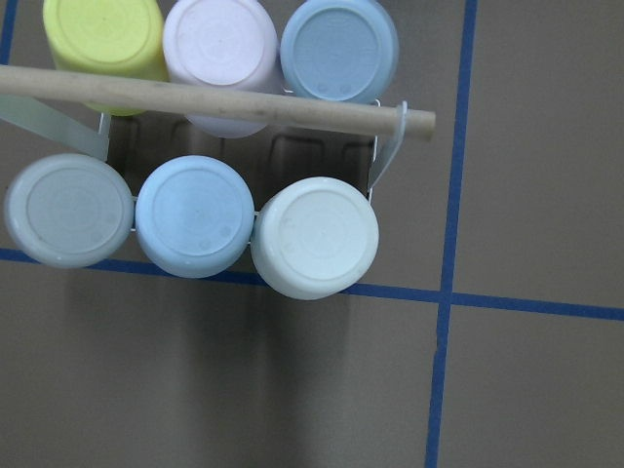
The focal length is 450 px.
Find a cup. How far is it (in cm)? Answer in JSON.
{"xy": [315, 239], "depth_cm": 21.8}
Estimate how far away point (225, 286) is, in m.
0.38
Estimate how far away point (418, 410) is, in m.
0.37
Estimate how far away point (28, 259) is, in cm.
38.1
